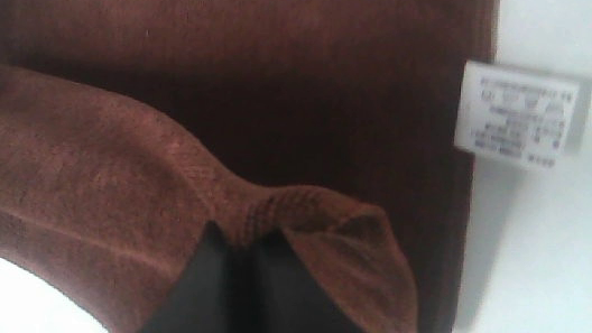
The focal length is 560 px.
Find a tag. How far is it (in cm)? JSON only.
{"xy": [514, 113], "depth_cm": 17.0}
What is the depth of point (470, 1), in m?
0.172
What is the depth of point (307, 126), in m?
0.213
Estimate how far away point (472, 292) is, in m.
0.184
